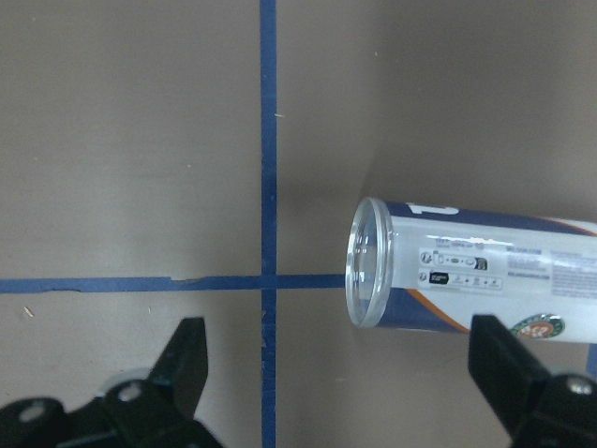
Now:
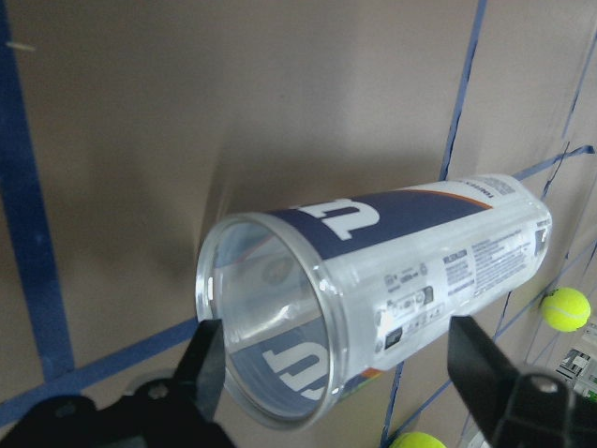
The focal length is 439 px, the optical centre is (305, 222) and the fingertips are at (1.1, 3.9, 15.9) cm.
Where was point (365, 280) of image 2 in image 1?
[418, 233]
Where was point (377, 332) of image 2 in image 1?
[421, 266]
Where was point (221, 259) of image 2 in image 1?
[366, 231]
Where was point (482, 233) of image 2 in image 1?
[569, 247]
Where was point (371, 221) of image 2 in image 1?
[447, 212]
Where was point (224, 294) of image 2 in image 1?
[366, 253]
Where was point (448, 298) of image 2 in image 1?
[508, 277]
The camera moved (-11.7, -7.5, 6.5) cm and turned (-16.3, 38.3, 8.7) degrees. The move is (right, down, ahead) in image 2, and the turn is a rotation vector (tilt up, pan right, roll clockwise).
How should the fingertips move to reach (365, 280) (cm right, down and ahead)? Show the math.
Same point in image 1: (418, 233)
Lens distortion: small
With the camera's turn undone = (418, 233) rotated by (16.3, -38.3, -8.7) degrees = (98, 103)
Disparity in x = 98 - 365 = -267 px
Pixels from centre = 98 - 305 = -207 px
Depth = (focal length × move right - pixels from centre × move ahead) / disparity = (439 × (-11.7) - (-207) × 6.5) / (-267) = (-5136.3 - (-1345.5)) / (-267) = -3790.8 / (-267) = 14.2 cm
Right of the camera = (x - centre x) × depth / focal length = (365 - 305) × 14.2 / 439 = 1.9 cm
Down from the camera = (y - centre y) × depth / focal length = (280 - 222) × 14.2 / 439 = 1.9 cm
From the fingertips = (right, down, depth) - fingertips = (1.9, 1.9, 14.2) - (1.1, 3.9, 15.9) = (0.8, -2.0, -1.7) cm
Would closing now pinch that exact spot? no
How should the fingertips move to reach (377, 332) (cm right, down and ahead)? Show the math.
Same point in image 1: (421, 266)
Lens distortion: small
With the camera's turn undone = (421, 266) rotated by (16.3, -38.3, -8.7) degrees = (108, 139)
Disparity in x = 108 - 377 = -269 px
Pixels from centre = 108 - 305 = -197 px
Depth = (focal length × move right - pixels from centre × move ahead) / disparity = (439 × (-11.7) - (-197) × 6.5) / (-269) = (-5136.3 - (-1280.5)) / (-269) = -3855.8 / (-269) = 14.3 cm
Right of the camera = (x - centre x) × depth / focal length = (377 - 305) × 14.3 / 439 = 2.3 cm
Down from the camera = (y - centre y) × depth / focal length = (332 - 222) × 14.3 / 439 = 3.6 cm
From the fingertips = (right, down, depth) - fingertips = (2.3, 3.6, 14.3) - (1.1, 3.9, 15.9) = (1.2, -0.3, -1.6) cm
Would closing now pinch that exact spot? yes
